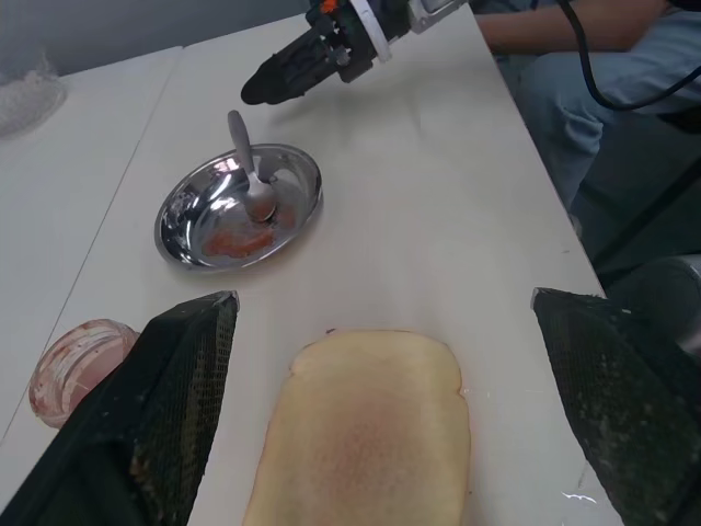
> Need to know the nearer one: pixel (147, 271) or pixel (404, 469).
pixel (404, 469)
> How far back from the lens is pixel (328, 412)? Roughly is fine. Spell it out.
twenty-four centimetres
> How much distance separates the camera from pixel (514, 196)? Roughly is fine. Spell it out.
thirty-one centimetres
> the depth at pixel (36, 116)? Roughly is fine. Spell it out.
sixty-one centimetres
> Which is nearer to us in this shot, pixel (628, 495) or pixel (432, 479)?
pixel (628, 495)
